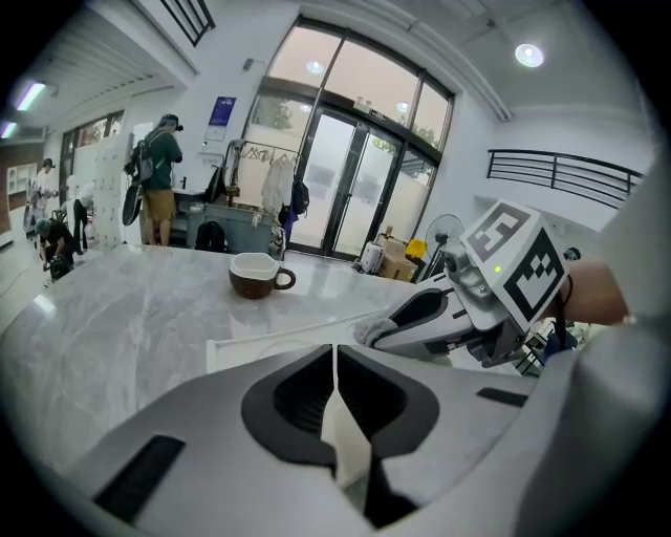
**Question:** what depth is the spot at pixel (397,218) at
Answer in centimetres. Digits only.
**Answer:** 298.4

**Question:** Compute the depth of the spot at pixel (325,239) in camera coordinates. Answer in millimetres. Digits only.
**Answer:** 2831

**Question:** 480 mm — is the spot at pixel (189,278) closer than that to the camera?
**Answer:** Yes.

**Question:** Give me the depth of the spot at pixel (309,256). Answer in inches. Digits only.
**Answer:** 111.0

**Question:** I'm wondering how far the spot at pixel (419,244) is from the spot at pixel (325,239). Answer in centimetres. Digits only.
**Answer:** 183.9

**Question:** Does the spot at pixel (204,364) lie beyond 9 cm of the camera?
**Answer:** Yes.

